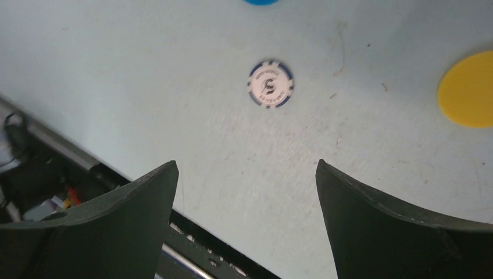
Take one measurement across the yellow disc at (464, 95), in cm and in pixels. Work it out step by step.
Physical size ≈ 4.6 cm
Endpoints: (464, 58), (464, 125)
Apparent size = 125 - 58 = 67 px
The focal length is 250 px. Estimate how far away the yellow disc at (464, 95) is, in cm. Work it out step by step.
Distance from the camera = focal length · physical size / apparent size = 250 · 4.6 / 67 = 17.2 cm
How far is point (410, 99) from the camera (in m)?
0.181
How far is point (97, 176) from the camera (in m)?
0.347
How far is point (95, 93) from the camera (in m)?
0.300
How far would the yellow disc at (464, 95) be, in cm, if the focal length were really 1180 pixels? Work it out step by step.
Distance from the camera = focal length · physical size / apparent size = 1180 · 4.6 / 67 = 81.0 cm
